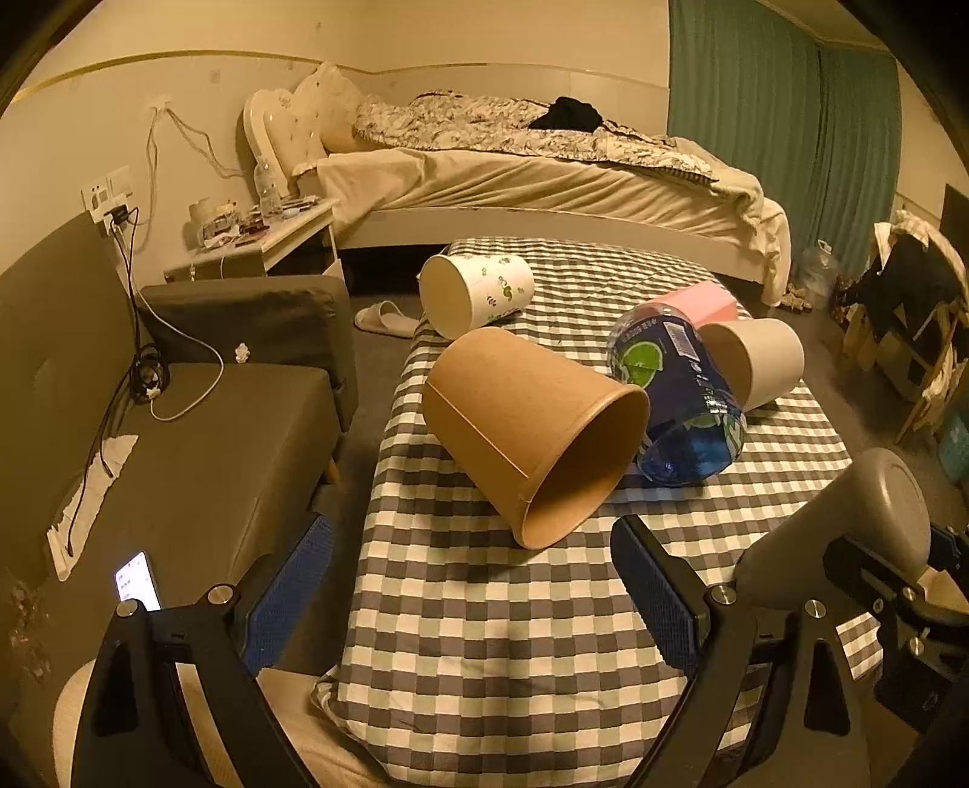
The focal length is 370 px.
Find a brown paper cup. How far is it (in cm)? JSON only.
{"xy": [546, 433], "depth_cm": 13.3}
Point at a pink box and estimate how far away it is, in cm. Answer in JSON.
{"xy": [704, 302], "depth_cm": 25.5}
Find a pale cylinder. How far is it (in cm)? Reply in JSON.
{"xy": [758, 357], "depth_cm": 19.6}
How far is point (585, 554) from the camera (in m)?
0.174
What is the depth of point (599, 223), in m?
1.091
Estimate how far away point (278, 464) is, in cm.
48.7
